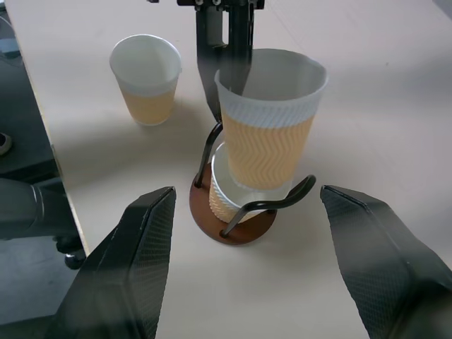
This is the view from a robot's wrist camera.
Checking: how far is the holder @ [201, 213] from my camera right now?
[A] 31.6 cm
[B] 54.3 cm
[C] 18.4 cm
[A]
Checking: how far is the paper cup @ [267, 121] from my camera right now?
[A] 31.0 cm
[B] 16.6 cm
[B]
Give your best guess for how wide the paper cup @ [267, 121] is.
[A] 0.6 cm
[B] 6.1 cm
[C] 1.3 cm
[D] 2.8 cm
[B]
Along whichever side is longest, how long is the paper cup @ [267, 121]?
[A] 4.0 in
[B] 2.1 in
[A]
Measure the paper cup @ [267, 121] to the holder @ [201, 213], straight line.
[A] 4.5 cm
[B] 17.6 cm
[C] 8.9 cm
[B]
